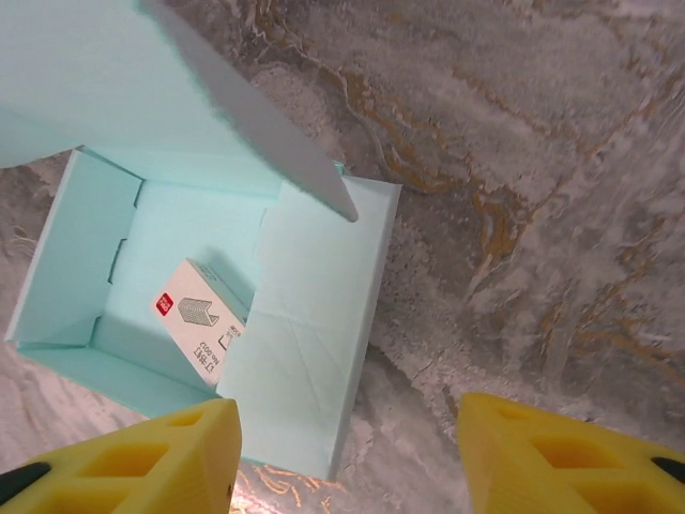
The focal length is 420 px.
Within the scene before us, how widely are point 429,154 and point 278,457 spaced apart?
5.47 inches

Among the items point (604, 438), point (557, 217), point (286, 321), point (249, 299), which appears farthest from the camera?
point (249, 299)

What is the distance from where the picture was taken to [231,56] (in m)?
0.24

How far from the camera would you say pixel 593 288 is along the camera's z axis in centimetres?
15.9

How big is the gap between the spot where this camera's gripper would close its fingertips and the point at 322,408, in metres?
0.04

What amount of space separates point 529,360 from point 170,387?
0.16 meters

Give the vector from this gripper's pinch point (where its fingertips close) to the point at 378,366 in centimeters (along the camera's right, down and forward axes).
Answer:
(1.4, 1.1, 8.6)

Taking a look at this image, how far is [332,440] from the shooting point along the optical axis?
126mm

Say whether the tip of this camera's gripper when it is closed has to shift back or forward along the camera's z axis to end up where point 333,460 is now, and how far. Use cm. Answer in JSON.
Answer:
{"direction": "forward", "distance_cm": 3.2}

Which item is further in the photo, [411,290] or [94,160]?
[94,160]

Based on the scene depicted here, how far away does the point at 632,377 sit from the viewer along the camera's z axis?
0.15 metres

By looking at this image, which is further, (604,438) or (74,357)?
(74,357)

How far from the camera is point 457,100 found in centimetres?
19.2

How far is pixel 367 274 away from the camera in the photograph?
0.441ft

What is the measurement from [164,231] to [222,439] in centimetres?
17.2

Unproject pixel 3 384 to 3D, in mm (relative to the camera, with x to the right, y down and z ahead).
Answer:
(-204, 76, 248)

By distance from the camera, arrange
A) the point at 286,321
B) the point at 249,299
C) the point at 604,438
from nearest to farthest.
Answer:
the point at 604,438 < the point at 286,321 < the point at 249,299

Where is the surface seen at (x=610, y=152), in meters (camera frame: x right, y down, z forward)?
(0.107, -0.042, 0.166)

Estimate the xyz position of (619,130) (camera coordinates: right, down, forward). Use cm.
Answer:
(11.1, -5.1, 16.7)

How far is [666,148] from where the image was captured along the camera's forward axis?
0.526 ft

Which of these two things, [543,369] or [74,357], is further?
[74,357]

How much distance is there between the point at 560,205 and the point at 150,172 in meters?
0.20

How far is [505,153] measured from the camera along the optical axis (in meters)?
0.18

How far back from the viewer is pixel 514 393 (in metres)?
0.16

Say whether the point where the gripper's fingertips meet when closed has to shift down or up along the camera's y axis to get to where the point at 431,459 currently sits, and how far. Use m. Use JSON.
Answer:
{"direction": "down", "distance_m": 0.045}

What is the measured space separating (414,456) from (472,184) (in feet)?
0.38

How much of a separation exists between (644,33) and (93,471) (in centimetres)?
23.3
